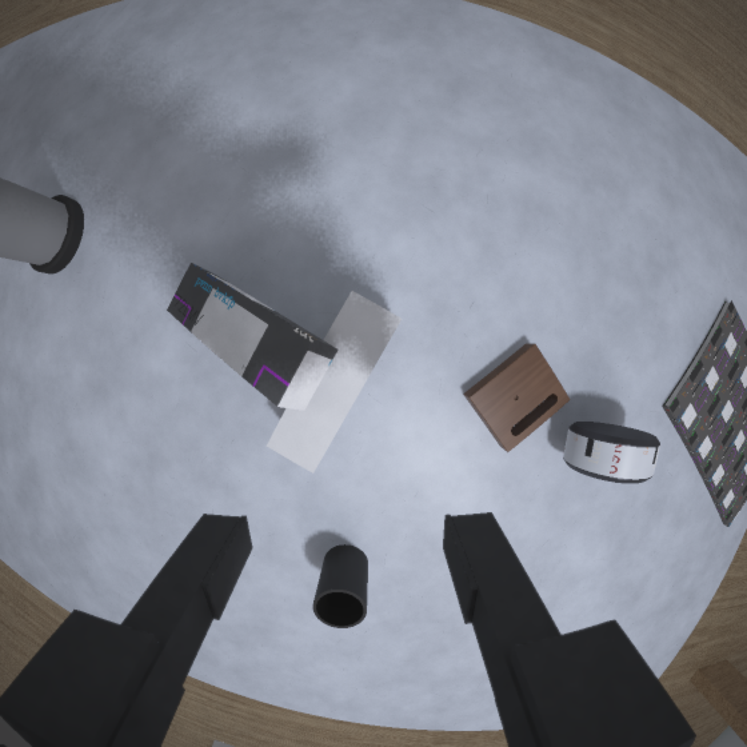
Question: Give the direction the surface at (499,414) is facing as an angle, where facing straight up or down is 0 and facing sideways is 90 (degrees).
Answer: 0°

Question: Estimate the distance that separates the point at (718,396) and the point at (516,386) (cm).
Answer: 27.7 cm

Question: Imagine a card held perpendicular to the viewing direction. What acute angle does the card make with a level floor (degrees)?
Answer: 4°

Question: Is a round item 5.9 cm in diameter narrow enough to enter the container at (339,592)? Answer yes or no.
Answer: no

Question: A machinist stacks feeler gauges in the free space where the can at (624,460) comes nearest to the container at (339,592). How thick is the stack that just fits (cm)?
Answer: 19.4 cm

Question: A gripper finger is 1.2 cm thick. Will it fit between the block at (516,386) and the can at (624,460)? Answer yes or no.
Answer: yes

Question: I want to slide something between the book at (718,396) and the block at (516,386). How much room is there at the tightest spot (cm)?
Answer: 13.4 cm

